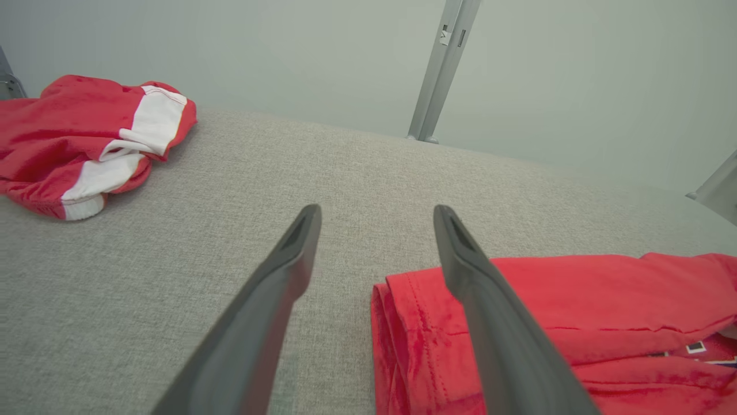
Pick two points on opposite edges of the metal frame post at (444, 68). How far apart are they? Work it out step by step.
Real span ≈ 6.9 cm
Edges: (428, 63), (455, 72)
Span in the image = √((455 - 428)² + (72 - 63)²) = 28 px
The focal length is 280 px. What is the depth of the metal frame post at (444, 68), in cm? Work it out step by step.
Depth = focal length × real span / span in the image = 280 × 6.9 / 28 = 69.0 cm
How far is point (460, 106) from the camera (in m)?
0.713
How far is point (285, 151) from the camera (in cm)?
31.3
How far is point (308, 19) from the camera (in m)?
0.581
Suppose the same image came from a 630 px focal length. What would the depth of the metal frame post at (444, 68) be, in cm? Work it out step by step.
Depth = focal length × real span / span in the image = 630 × 6.9 / 28 = 155.2 cm
